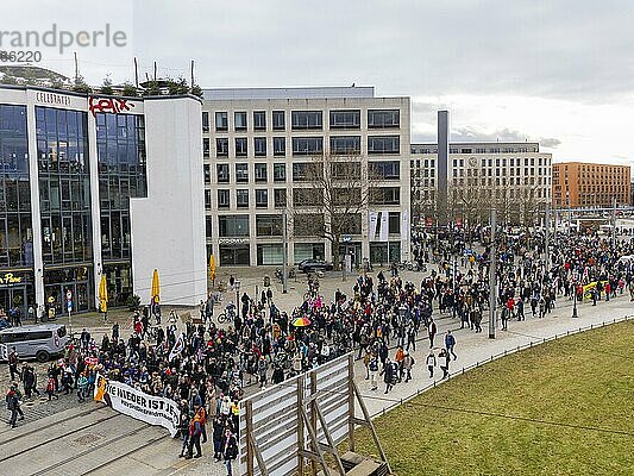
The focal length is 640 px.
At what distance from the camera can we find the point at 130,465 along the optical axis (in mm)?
16638

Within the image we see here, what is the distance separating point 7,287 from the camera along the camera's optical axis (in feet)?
116

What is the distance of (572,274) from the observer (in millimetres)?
43588

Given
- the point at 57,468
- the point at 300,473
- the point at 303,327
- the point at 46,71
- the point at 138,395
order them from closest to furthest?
the point at 300,473, the point at 57,468, the point at 138,395, the point at 303,327, the point at 46,71

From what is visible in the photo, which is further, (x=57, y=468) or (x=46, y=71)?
(x=46, y=71)

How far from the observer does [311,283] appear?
43.0 metres

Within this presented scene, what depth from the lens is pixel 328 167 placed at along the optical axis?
2117 inches

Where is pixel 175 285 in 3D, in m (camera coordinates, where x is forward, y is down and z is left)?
(39.91, 2.95, 8.89)

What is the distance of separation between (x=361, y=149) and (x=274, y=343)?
36712 mm

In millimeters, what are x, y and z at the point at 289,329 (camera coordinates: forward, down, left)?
(28255, 4039, 1216)

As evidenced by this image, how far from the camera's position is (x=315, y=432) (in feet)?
41.8

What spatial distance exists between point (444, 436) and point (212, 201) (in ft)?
154

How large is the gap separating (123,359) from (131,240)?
58.1ft

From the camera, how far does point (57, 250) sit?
3713 cm

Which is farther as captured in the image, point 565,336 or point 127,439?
point 565,336

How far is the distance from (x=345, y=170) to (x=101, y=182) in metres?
22.0

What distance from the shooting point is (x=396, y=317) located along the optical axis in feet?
95.6

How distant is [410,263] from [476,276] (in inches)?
391

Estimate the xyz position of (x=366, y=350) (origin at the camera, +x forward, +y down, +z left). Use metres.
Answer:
(24.88, 4.39, -1.95)

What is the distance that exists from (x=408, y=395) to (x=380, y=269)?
35567mm

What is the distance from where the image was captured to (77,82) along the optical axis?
38.4 metres

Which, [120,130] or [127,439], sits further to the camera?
[120,130]

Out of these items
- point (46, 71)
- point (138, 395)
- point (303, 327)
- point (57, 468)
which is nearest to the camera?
point (57, 468)
